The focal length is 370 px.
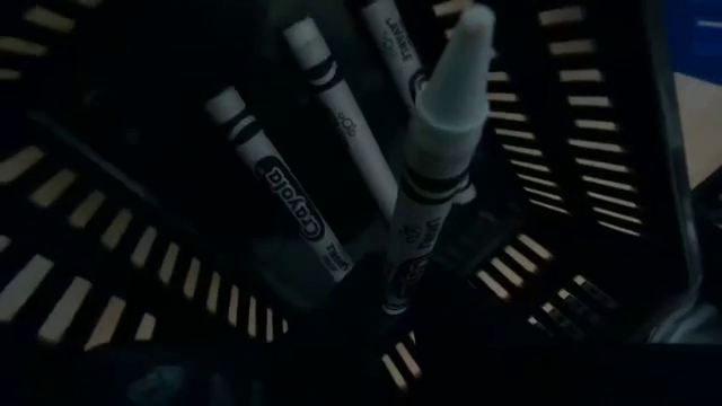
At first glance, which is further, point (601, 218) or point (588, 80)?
point (601, 218)

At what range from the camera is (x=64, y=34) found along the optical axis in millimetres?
73

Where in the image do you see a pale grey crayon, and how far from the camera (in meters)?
(434,158), 0.058 meters

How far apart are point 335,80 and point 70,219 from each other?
0.07 m

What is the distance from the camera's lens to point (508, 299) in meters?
0.12

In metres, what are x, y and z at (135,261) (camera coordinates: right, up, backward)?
(-0.051, -0.012, -0.081)

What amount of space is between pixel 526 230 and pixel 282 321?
9.0 cm

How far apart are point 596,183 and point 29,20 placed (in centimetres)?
13.1

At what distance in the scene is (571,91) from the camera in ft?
0.25

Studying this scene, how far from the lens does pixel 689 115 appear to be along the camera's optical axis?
0.520 ft

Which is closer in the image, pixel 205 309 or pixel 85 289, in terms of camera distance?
pixel 85 289

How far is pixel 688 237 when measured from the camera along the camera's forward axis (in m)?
0.09

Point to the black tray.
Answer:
[587, 134]

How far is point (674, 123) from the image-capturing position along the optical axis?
0.07 metres

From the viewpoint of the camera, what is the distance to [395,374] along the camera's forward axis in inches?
5.15

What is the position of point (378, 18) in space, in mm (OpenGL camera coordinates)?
(4, 46, -88)

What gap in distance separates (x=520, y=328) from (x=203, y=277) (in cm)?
7.6

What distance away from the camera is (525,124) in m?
0.10
